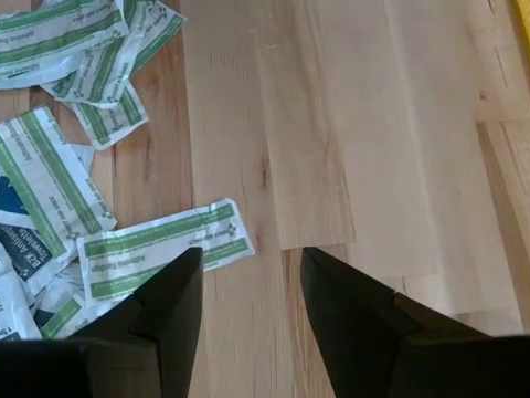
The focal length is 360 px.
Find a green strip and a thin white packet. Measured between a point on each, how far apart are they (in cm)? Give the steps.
Green strip: pixel (102, 247), depth ≈ 18.3 cm
Thin white packet: pixel (124, 254), depth ≈ 18.4 cm
Difference in the image plane ≈ 1.2 cm
Depth difference = 18.4 - 18.3 = 0.1 cm
Distance = √(difference in the image plane² + depth difference²) = √(1.2² + 0.1²) = 1.2 cm
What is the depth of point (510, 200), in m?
0.215
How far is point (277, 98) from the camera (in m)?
0.214
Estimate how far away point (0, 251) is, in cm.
17.6
